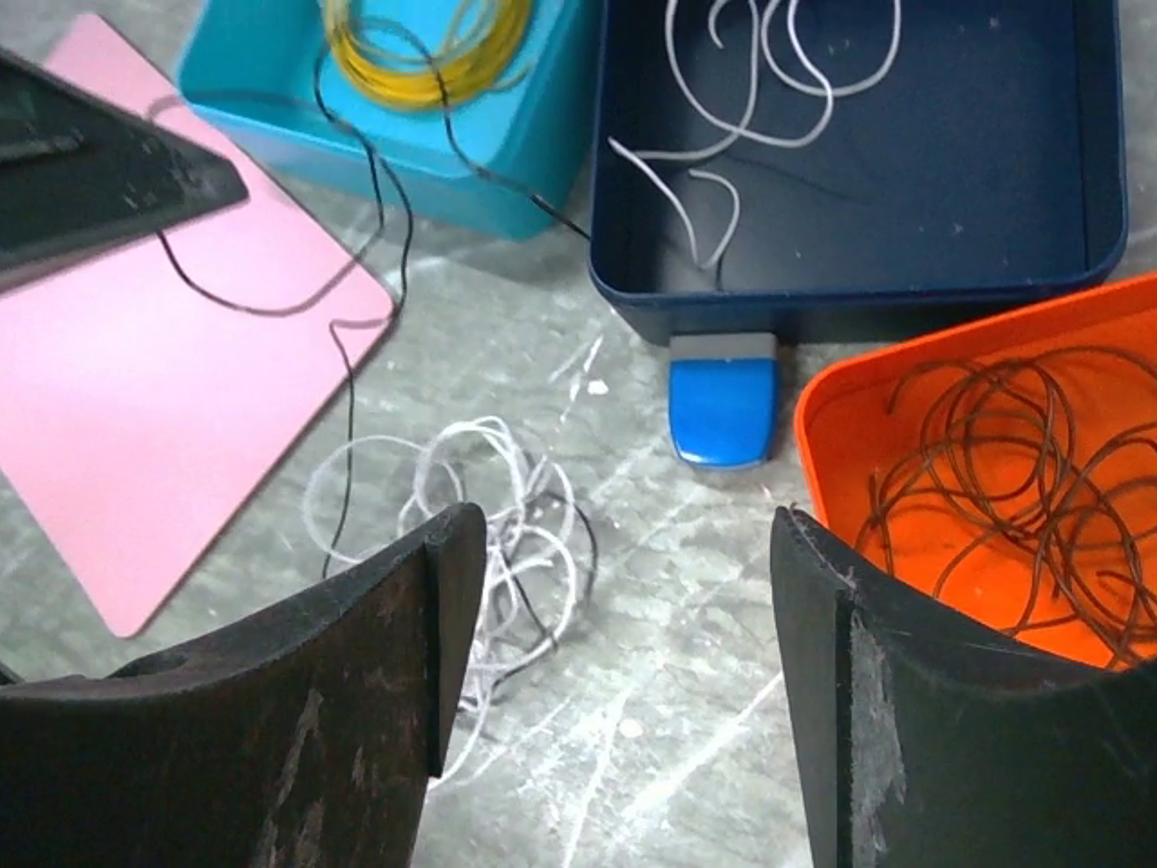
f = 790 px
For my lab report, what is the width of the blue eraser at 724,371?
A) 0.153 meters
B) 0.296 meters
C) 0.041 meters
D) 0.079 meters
C
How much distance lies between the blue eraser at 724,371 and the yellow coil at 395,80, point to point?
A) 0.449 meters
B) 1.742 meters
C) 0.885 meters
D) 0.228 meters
D
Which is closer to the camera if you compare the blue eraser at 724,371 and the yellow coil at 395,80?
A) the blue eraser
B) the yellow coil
A
